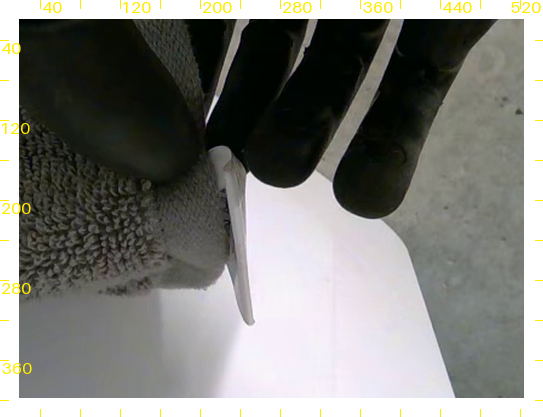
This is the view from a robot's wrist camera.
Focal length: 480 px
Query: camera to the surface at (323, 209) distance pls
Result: about 53.3 centimeters
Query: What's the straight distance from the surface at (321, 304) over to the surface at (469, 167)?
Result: about 38.9 centimeters
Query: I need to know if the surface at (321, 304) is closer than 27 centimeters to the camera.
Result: no
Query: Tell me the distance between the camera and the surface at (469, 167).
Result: about 65.2 centimeters
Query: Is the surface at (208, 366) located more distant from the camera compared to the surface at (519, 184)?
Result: no
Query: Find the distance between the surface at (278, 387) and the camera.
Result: about 25.4 centimeters
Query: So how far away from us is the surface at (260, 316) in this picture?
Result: about 29.1 centimeters
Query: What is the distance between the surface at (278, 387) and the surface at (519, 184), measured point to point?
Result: about 52.4 centimeters
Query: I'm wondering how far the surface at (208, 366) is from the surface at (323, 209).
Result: about 32.3 centimeters
